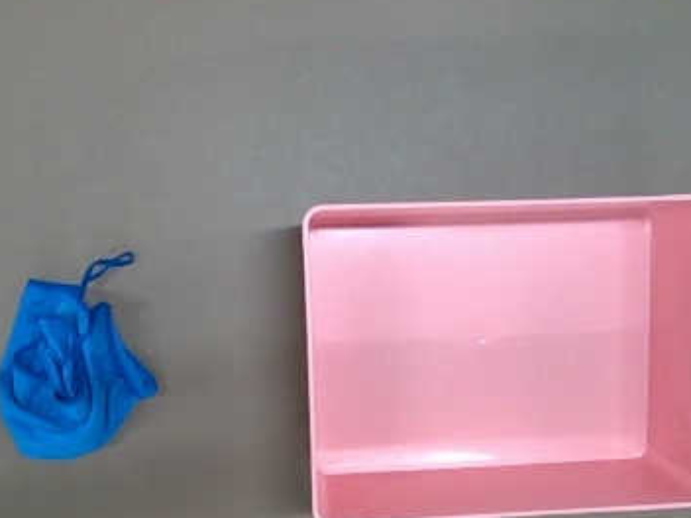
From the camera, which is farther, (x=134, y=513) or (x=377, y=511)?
(x=134, y=513)

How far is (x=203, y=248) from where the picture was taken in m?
0.640

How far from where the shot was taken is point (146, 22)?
2.066 feet

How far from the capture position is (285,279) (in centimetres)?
64.7

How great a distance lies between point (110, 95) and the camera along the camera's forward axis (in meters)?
0.628

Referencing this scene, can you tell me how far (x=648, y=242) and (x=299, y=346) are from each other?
1.039 feet

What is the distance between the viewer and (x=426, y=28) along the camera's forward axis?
0.655 meters

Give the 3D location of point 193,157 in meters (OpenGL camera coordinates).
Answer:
(-0.127, 0.083, -0.637)

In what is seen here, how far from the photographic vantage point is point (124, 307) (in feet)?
2.082

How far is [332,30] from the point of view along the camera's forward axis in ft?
2.121

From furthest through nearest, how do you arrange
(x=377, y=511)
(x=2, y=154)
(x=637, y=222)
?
(x=637, y=222) > (x=2, y=154) > (x=377, y=511)

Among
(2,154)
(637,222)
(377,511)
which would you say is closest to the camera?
(377,511)

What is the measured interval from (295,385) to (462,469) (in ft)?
0.541

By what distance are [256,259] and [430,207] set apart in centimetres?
16.5

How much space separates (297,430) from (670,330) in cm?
32.8

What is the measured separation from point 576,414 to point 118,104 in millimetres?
475

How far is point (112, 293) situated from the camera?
0.633m

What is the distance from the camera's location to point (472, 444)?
2.183ft

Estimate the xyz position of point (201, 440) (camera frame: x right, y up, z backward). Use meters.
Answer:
(-0.126, -0.158, -0.643)

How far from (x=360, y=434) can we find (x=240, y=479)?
0.112m

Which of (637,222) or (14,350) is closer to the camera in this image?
(14,350)

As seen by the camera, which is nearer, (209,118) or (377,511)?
(377,511)

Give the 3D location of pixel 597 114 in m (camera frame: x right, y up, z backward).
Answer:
(0.213, 0.121, -0.673)
